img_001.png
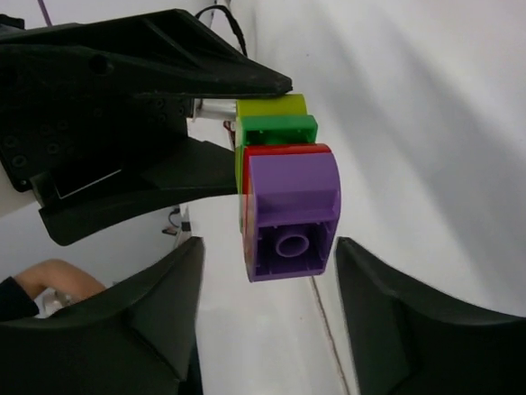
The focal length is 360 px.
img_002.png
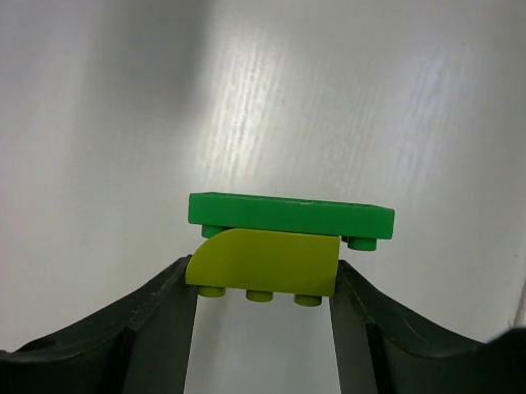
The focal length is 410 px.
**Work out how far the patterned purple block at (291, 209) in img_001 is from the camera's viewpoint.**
About 12.4 centimetres from the camera.

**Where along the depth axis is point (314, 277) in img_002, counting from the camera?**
I'd estimate 12.3 centimetres.

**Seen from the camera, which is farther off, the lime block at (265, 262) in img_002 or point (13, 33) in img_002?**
Point (13, 33) in img_002.

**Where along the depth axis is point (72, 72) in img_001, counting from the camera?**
Its depth is about 14.5 centimetres.

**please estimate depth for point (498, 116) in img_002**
It's about 24.4 centimetres away.

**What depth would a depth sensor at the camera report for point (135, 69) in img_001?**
Approximately 15.1 centimetres.

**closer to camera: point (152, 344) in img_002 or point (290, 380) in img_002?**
Point (152, 344) in img_002, it seems.

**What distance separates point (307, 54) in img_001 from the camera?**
Roughly 44.1 centimetres.

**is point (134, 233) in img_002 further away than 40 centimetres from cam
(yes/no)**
No.

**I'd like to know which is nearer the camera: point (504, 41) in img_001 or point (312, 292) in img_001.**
point (504, 41) in img_001

